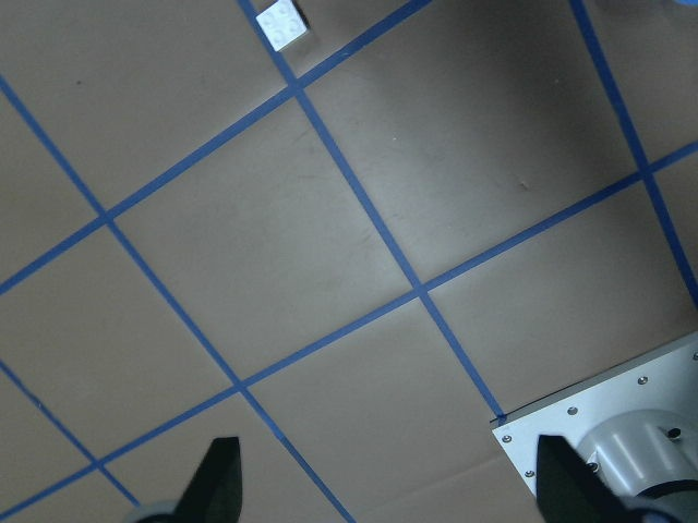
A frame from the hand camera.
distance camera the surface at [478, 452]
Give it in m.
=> Roughly 0.613 m from the viewpoint.
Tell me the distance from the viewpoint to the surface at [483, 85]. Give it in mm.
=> It's 458 mm away.
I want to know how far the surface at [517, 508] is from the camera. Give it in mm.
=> Roughly 643 mm.
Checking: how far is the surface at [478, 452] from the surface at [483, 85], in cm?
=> 42.2 cm or so.
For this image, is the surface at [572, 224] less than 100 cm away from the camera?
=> Yes.
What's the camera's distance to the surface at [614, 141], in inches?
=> Depth: 18.4 in.
